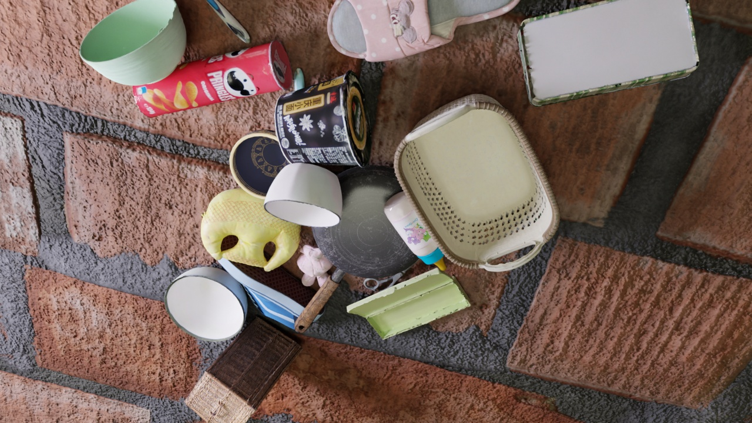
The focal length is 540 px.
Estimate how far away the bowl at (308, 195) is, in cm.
79.4
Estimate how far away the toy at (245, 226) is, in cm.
90.7
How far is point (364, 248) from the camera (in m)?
0.878
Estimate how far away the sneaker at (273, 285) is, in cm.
98.3
